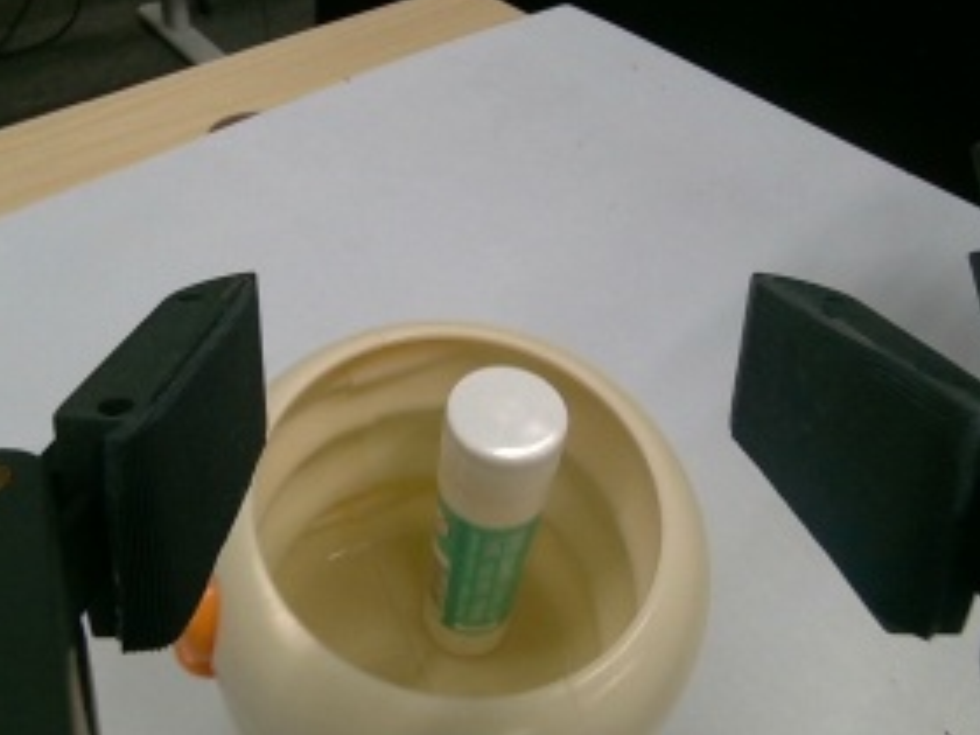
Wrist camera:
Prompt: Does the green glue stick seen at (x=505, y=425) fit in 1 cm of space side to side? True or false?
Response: False

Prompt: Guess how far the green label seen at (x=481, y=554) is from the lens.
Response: Approximately 17.1 cm

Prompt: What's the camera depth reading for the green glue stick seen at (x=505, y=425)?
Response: Approximately 15.4 cm

